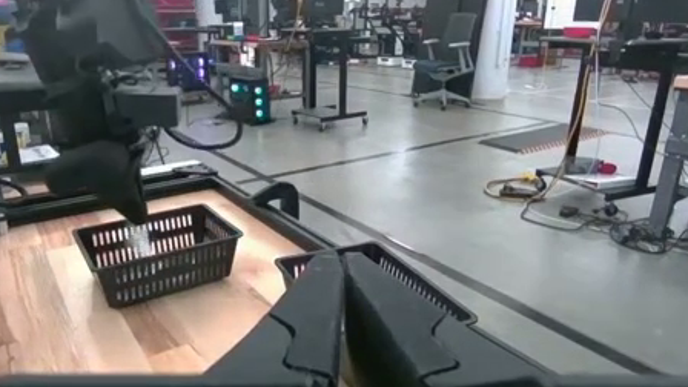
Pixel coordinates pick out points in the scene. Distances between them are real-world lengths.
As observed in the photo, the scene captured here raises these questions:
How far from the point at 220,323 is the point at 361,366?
40.1 cm

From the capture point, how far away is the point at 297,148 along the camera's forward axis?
387.4 cm

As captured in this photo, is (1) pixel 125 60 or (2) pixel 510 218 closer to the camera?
(1) pixel 125 60

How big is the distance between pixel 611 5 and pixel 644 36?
0.24 meters

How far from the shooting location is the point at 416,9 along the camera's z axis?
5.00 meters

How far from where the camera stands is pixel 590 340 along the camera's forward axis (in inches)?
67.26

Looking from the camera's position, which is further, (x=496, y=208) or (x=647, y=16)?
(x=496, y=208)

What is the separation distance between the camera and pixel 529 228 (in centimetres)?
257.2

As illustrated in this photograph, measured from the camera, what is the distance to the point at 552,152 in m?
3.71

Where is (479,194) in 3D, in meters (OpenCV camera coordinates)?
(0.795, 0.005, 3.001)

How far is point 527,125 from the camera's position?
455.8cm

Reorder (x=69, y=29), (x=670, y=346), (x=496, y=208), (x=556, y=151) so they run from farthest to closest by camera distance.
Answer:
1. (x=556, y=151)
2. (x=496, y=208)
3. (x=670, y=346)
4. (x=69, y=29)

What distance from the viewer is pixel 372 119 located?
485.0 centimetres

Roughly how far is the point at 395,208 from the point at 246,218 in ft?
6.93

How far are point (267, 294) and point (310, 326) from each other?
0.46m

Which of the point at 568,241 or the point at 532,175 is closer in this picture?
the point at 568,241

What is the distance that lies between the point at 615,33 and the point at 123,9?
2.74 meters

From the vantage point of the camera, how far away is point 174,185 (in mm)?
778

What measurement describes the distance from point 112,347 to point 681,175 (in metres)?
2.62

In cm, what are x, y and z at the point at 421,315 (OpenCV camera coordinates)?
(1.1, 1.8, 7.5)

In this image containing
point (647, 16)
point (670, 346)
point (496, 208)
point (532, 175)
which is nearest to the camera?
point (670, 346)

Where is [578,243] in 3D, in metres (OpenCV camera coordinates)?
(1.092, 0.235, 2.418)

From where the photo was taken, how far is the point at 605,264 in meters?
2.23
